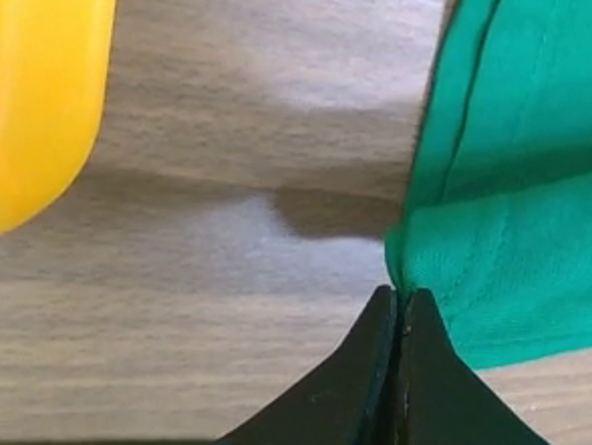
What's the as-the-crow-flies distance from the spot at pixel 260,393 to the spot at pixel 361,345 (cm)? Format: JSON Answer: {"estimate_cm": 8.9}
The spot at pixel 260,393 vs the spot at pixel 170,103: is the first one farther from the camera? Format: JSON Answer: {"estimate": true}
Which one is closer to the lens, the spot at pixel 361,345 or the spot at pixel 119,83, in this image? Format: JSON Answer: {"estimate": "spot at pixel 361,345"}
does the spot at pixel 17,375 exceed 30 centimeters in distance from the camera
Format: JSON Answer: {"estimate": false}
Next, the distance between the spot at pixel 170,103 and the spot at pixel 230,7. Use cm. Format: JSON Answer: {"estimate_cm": 2.2}
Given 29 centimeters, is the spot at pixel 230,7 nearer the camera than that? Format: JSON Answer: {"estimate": true}
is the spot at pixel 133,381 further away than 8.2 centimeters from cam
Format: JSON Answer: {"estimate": true}
